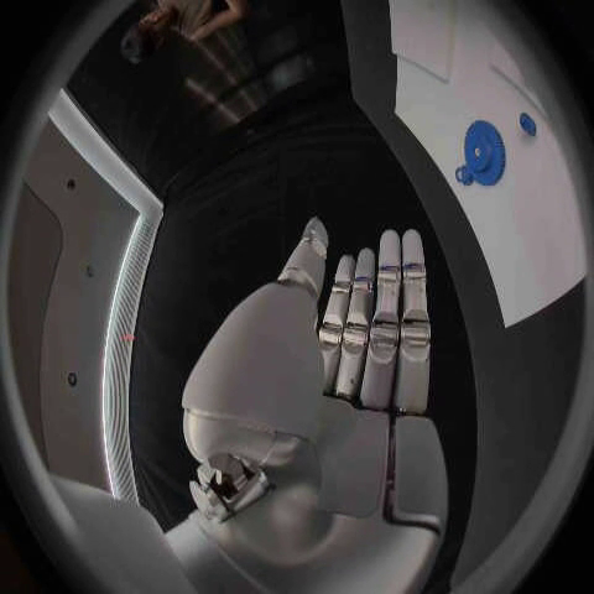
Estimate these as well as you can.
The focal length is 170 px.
1. Please verify whether the lens is less than 20 inches from point 159,338.
no
2. What is the distance between the camera and point 154,305?
I'd estimate 36.7 inches.
3. For this photo, is point 323,139 or point 232,185 closer to the camera?
That's point 323,139.
4. Please report the distance between the lens and point 168,154.
Maybe 36.0 inches.
